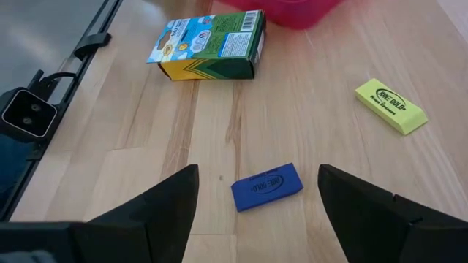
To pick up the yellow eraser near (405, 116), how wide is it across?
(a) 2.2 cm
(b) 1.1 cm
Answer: a
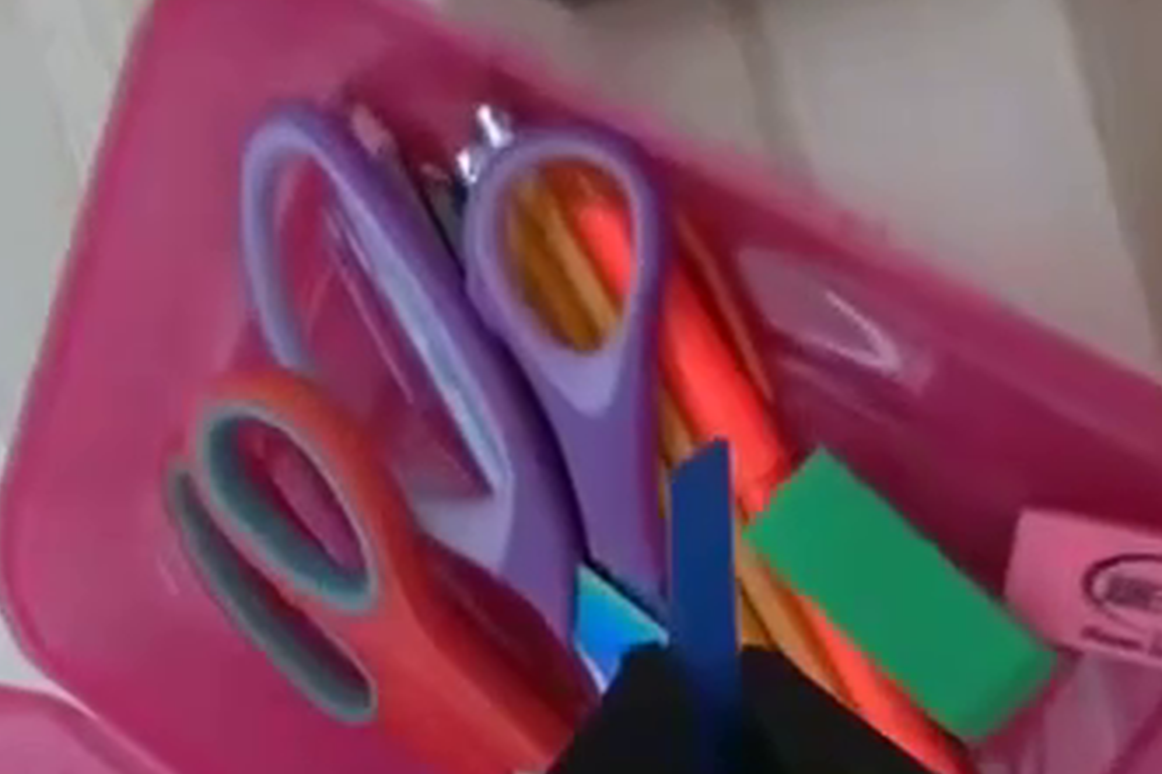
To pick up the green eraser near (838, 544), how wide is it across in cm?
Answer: 1.9 cm
